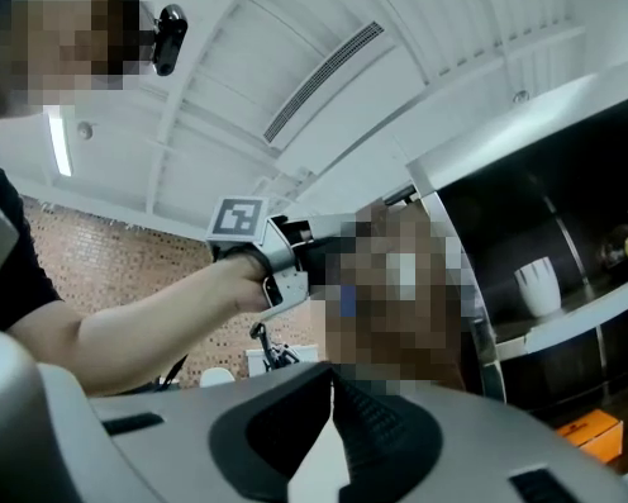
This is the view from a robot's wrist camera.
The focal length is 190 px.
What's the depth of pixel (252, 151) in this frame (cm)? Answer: 216
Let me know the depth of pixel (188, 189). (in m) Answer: 2.41
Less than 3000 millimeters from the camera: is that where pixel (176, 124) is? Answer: yes
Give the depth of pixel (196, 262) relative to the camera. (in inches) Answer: 105
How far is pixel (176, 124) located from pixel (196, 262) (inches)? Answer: 73
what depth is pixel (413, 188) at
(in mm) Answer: 293
